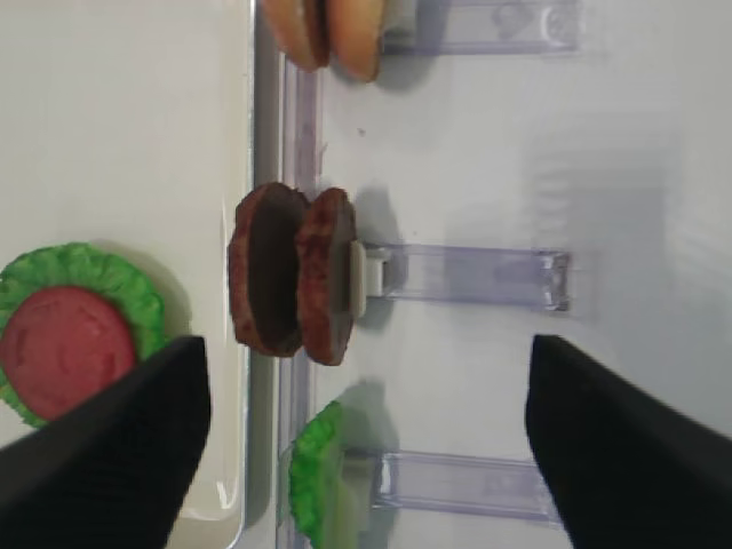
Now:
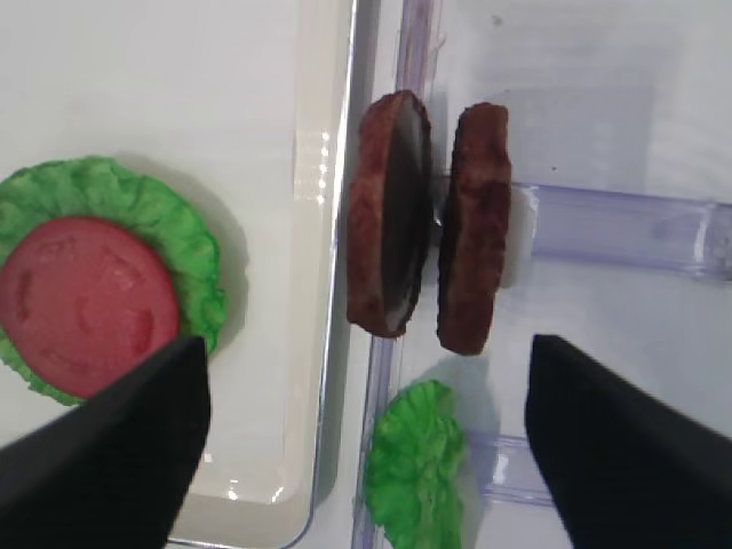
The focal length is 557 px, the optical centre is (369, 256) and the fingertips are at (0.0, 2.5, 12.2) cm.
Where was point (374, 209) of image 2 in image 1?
[242, 258]
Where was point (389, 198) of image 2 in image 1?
[255, 252]
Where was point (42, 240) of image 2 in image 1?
[35, 305]
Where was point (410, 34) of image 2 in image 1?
[300, 144]
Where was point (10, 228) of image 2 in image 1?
[13, 298]
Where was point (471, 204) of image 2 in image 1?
[303, 251]
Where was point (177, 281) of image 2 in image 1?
[134, 332]
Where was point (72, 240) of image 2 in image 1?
[56, 304]
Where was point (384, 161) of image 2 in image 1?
[248, 227]
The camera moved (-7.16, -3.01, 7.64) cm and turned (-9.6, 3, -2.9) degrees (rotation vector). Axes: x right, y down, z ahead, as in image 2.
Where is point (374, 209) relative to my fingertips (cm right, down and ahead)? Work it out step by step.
Match in image 1: (242, 258)
Lens distortion: small
Corrected for the turn = (242, 258) rotated by (9.6, -3, 2.9) degrees = (211, 156)
Shift in x = 211 − 374 = -163 px
Pixels from centre = 211 − 369 = -158 px
Depth = (focal length × move right − pixels from centre × move ahead) / shift = (557 × (-7.16) − (-158) × 7.64) / (-163) = (-3988.12 − (-1207.12)) / (-163) = -2781 / (-163) = 17.1 cm
Right of the camera = (x − centre x) × depth / focal length = (374 − 369) × 17.1 / 557 = 0.2 cm
Down from the camera = (y − centre y) × depth / focal length = (209 − 256) × 17.1 / 557 = -1.4 cm
Offset = (right, down, depth) − fingertips = (0.2, -1.4, 17.1) − (0.0, 2.5, 12.2) = (0.2, -3.9, 4.9) cm
Is that point where the fingertips would close? no
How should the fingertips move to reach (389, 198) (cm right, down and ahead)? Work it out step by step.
Match in image 1: (255, 252)
Lens distortion: small
Corrected for the turn = (255, 252) rotated by (9.6, -3, 2.9) degrees = (225, 150)
Shift in x = 225 − 389 = -164 px
Pixels from centre = 225 − 369 = -144 px
Depth = (focal length × move right − pixels from centre × move ahead) / shift = (557 × (-7.16) − (-144) × 7.64) / (-164) = (-3988.12 − (-1100.16)) / (-164) = -2887.96 / (-164) = 17.6 cm
Right of the camera = (x − centre x) × depth / focal length = (389 − 369) × 17.6 / 557 = 0.6 cm
Down from the camera = (y − centre y) × depth / focal length = (198 − 256) × 17.6 / 557 = -1.8 cm
Offset = (right, down, depth) − fingertips = (0.6, -1.8, 17.6) − (0.0, 2.5, 12.2) = (0.6, -4.3, 5.4) cm
Is that point where the fingertips would close? no
